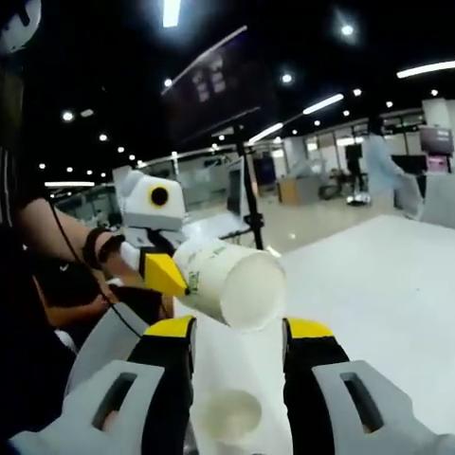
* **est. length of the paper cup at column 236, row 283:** 76 mm
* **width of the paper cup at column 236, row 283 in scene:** 49 mm
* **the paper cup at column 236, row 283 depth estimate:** 116 mm
